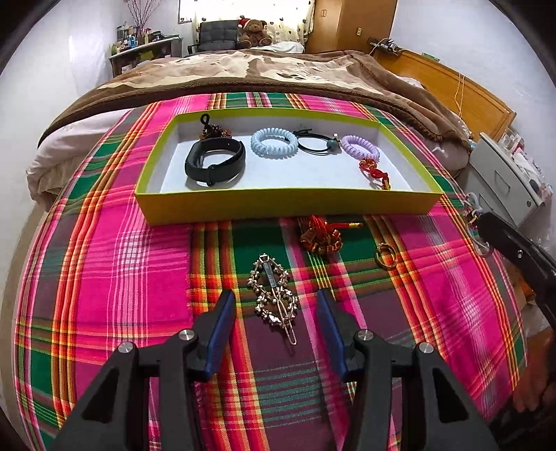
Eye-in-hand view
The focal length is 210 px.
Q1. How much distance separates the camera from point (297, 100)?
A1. Approximately 33.5 centimetres.

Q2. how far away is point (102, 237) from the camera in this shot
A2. Approximately 13.7 centimetres.

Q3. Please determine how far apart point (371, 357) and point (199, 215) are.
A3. Close to 13.6 centimetres.

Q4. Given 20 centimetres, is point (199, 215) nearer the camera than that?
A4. yes

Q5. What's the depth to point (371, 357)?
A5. The camera is 6.4 centimetres from point (371, 357).

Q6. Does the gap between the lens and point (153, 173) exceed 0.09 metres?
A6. yes

